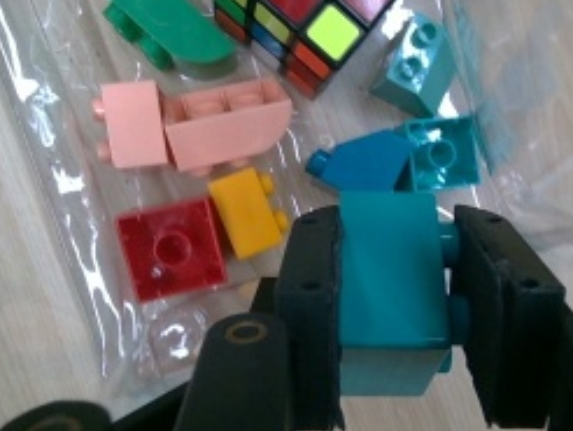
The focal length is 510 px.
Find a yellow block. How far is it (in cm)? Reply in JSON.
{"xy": [250, 210], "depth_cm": 19.4}
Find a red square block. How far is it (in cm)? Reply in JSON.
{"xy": [171, 248], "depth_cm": 19.9}
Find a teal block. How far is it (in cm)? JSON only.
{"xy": [392, 276], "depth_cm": 9.6}
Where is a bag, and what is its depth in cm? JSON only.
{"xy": [12, 26], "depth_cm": 20.2}
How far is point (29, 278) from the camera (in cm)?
20.6
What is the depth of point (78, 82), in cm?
20.8
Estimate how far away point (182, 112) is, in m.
0.205
